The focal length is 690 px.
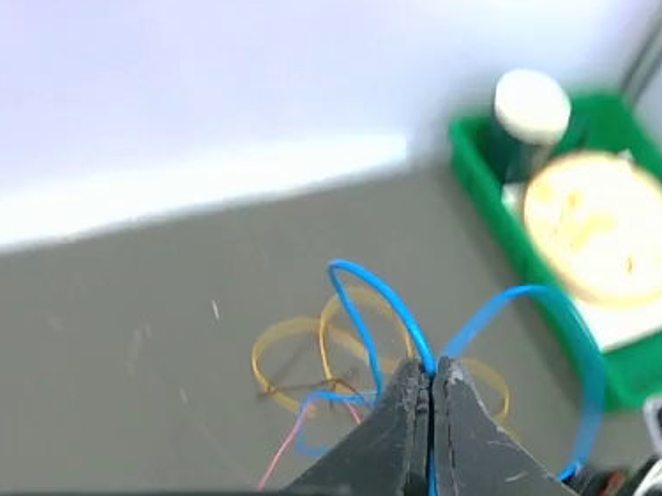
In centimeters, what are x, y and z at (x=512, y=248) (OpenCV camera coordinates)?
(19.6, 0.0, 72.6)

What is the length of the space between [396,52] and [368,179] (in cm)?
15.2

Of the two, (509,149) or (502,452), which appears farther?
(509,149)

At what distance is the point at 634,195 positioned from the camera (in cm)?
78.5

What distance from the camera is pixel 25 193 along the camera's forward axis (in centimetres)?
68.7

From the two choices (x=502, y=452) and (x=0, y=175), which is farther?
(x=0, y=175)

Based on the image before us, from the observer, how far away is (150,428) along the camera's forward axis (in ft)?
1.986

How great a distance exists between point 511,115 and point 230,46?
291 millimetres

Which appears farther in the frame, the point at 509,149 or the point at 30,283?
the point at 509,149

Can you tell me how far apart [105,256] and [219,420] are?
0.203 metres

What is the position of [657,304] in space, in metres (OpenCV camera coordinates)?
(0.356, 0.061, 0.711)

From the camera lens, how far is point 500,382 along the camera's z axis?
0.662 m

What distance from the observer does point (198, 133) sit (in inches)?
27.59

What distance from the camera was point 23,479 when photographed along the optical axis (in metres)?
0.572

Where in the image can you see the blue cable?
(534, 292)

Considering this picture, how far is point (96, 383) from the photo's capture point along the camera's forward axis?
62.3cm

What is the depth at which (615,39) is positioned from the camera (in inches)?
31.92

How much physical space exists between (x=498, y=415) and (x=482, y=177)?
0.838 ft
